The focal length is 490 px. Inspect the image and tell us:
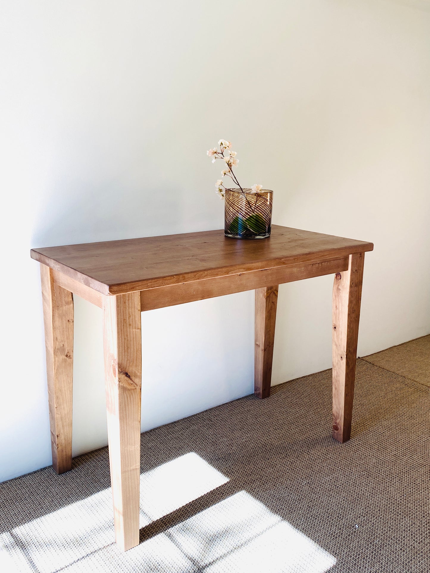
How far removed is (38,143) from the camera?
1.53m

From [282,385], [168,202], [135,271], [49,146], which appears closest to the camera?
[135,271]

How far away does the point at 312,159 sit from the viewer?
7.51ft

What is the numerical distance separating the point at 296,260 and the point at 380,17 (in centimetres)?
156

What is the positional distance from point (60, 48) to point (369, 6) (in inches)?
61.6

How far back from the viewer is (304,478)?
1738mm

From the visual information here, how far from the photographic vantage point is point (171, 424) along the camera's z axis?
2.06 meters

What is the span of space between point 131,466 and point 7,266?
74cm

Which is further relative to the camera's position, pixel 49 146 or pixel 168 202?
pixel 168 202

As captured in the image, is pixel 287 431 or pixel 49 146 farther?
pixel 287 431

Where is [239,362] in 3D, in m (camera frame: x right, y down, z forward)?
(0.12, 0.35, 2.26)

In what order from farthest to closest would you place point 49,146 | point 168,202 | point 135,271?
point 168,202, point 49,146, point 135,271

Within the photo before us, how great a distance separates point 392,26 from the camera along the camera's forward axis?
2.43 metres

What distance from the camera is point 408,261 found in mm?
2914

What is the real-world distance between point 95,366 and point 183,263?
662 millimetres

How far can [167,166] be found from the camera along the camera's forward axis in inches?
72.1

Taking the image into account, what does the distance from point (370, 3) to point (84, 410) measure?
2231 mm

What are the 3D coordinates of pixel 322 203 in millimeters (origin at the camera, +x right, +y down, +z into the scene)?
(521, -403, 2383)

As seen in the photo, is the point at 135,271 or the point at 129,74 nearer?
the point at 135,271

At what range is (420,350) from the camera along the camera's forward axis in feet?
9.59

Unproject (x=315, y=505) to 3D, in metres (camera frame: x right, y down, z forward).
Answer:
(0.33, 0.72, 1.60)

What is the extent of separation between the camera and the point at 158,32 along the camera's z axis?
169cm

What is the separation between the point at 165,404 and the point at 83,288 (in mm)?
861
